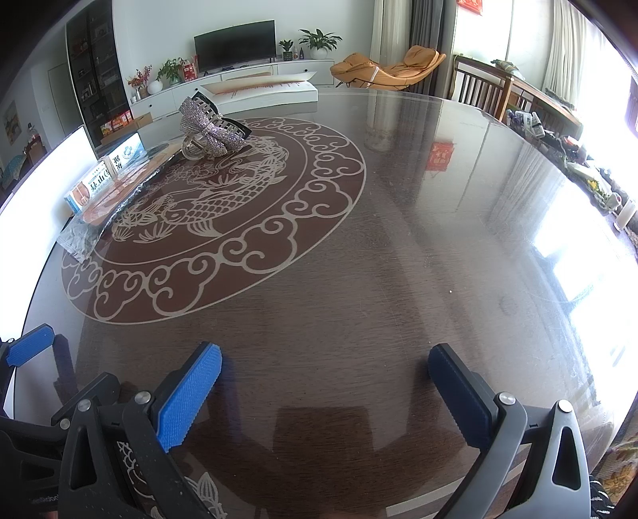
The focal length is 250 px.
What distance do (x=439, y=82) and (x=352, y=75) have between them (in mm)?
964

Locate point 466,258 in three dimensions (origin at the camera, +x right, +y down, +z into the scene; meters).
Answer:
(0.106, -0.012, 0.158)

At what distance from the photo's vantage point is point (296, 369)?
0.381 ft

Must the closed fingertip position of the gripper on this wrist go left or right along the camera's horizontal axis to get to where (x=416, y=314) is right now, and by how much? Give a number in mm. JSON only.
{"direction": "right", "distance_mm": 53}

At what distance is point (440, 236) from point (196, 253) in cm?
18.0

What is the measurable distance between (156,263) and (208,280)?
0.06m

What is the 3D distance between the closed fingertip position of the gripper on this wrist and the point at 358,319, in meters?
0.02

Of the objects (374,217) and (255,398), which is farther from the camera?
(374,217)

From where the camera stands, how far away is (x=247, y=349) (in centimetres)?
12.2

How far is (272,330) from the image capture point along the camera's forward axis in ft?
0.42

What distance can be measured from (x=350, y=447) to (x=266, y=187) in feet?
0.66

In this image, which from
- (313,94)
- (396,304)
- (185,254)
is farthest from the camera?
(313,94)

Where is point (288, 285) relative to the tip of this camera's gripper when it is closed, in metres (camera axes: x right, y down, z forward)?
(-0.021, -0.030, 0.015)

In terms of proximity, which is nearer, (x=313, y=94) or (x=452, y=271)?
(x=452, y=271)

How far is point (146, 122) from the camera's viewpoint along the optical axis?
1.83 meters

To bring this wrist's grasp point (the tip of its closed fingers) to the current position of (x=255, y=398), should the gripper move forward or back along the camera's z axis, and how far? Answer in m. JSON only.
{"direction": "back", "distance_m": 0.022}

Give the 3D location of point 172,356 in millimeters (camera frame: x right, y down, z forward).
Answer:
(-86, 47, 117)

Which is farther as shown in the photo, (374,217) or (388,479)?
(374,217)

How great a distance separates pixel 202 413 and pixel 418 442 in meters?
0.11

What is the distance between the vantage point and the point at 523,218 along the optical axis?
191mm

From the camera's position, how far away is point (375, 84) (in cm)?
145.3

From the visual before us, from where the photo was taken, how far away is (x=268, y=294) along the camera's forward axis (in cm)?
14.1

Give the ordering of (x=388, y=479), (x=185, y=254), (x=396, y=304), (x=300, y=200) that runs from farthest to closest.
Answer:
1. (x=300, y=200)
2. (x=185, y=254)
3. (x=396, y=304)
4. (x=388, y=479)

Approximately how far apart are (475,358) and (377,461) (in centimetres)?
7.8

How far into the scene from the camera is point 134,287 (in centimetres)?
14.3

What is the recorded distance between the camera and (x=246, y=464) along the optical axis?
0.09 metres

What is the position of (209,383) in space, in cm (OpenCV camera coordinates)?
(-5.4, 5.2, 10.1)
